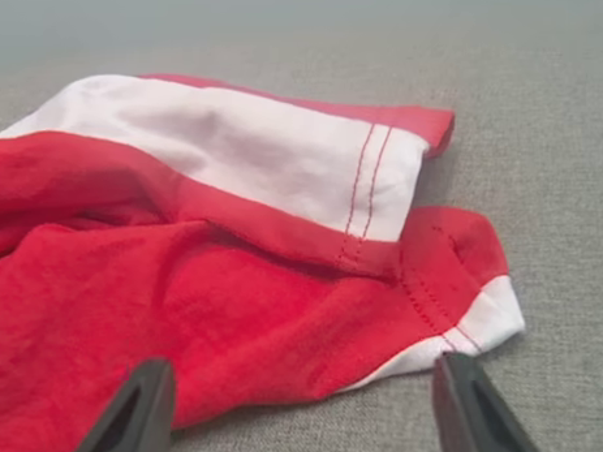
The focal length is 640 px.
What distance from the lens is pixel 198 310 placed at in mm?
172

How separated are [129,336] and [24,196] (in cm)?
5.0

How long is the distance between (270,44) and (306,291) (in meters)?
0.248

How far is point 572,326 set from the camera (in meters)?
0.165

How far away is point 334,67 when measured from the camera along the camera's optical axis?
1.108ft

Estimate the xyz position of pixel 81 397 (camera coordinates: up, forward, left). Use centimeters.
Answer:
(-4.5, 16.3, 5.8)

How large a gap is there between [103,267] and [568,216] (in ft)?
0.455

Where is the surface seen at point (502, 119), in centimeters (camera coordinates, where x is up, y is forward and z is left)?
(4.0, 25.6, -7.7)

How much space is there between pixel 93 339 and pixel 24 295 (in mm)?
21

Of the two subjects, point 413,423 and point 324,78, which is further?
point 324,78

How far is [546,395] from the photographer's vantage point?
15.0cm

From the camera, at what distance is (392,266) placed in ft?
0.556

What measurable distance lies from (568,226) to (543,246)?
0.47 inches

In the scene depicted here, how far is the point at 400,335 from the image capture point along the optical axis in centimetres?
16.4

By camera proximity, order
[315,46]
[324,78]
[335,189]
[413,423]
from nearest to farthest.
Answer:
[413,423], [335,189], [324,78], [315,46]

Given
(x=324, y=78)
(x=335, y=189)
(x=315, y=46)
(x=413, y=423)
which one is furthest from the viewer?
(x=315, y=46)

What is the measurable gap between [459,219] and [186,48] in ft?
0.953

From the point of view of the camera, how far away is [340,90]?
1.017ft

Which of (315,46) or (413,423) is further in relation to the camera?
(315,46)

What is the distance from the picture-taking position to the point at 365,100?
29.3 centimetres

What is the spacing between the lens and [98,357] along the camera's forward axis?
0.542 ft

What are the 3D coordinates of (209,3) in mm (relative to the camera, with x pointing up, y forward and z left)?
(244, 754, 104)

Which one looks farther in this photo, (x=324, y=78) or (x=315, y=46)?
(x=315, y=46)
